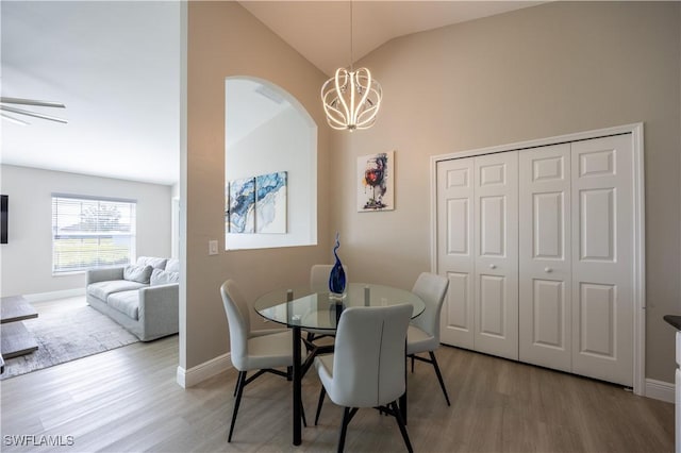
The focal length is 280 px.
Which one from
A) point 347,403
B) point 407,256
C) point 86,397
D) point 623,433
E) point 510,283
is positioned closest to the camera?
point 347,403

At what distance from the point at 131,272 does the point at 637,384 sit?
650 centimetres

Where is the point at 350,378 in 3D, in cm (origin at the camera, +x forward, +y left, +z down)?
(133, -5, 73)

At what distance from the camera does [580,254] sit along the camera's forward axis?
233 centimetres

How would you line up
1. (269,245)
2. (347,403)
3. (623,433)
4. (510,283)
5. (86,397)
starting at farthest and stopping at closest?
(269,245), (510,283), (86,397), (623,433), (347,403)

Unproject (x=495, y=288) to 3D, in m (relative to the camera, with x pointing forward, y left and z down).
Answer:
(2.70, -1.51, 0.61)

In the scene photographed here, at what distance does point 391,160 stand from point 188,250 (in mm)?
2271

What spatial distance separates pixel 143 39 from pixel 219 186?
5.06 ft

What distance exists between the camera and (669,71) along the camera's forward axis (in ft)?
6.57

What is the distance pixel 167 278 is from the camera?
155 inches

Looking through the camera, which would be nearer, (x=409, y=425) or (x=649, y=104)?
(x=409, y=425)

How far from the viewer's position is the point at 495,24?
2.70 meters

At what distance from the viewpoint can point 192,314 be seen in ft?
7.24

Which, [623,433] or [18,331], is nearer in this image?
[623,433]

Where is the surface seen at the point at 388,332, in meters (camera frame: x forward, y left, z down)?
(1.32, -0.23, 0.51)

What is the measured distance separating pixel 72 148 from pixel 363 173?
452 cm

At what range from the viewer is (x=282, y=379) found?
230 centimetres

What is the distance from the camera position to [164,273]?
4023 millimetres

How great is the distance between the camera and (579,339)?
91.8 inches

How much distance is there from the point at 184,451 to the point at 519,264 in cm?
287

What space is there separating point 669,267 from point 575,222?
2.02 ft

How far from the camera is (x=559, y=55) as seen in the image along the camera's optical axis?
240cm

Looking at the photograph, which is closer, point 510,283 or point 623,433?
point 623,433
